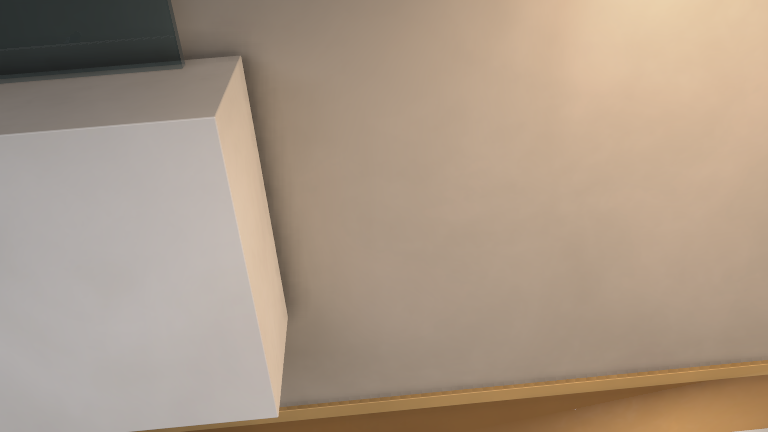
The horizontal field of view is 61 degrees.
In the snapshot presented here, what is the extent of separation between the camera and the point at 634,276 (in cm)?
111.2

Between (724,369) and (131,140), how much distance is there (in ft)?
3.697

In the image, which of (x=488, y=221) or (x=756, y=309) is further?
(x=756, y=309)

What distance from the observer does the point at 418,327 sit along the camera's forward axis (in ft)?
3.731

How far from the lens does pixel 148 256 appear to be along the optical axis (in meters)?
0.755

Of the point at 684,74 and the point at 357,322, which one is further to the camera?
the point at 357,322

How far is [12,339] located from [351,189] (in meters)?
0.492

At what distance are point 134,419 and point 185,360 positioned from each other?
133 millimetres

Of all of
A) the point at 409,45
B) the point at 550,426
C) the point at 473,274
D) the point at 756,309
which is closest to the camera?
the point at 409,45

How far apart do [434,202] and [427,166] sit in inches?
2.53

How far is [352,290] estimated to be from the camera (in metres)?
1.086

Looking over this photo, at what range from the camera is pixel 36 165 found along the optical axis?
0.688 metres

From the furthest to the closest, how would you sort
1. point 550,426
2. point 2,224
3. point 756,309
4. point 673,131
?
point 550,426 → point 756,309 → point 673,131 → point 2,224

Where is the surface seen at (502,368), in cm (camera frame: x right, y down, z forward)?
(22.0, 28.3, 120.1)

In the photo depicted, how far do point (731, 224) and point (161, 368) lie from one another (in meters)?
0.914

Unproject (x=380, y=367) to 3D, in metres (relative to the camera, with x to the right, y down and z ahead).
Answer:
(-0.006, 0.276, 1.179)

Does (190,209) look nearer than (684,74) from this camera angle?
Yes

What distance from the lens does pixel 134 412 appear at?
2.887 ft

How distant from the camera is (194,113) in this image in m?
0.686

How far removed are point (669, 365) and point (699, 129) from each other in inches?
19.21

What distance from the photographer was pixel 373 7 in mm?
854

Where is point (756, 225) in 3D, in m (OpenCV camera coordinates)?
(0.619, 0.016, 1.075)

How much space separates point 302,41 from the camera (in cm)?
87.0
